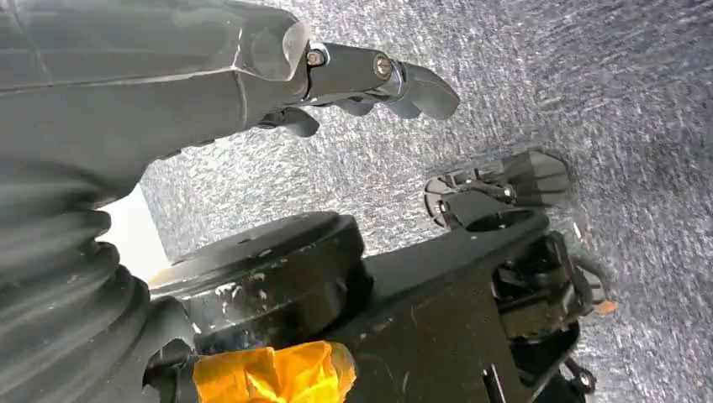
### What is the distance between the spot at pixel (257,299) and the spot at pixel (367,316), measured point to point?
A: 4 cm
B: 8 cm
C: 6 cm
A: 4 cm

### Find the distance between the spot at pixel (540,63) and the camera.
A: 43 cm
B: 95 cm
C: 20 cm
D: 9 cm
A: 43 cm

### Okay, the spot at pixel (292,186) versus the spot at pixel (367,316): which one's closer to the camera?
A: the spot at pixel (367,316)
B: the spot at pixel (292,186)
A: the spot at pixel (367,316)

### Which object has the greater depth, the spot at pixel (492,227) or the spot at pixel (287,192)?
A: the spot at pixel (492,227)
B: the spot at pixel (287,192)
B: the spot at pixel (287,192)

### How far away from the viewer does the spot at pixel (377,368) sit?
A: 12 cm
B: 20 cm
A: 12 cm

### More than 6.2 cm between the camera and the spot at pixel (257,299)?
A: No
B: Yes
B: Yes

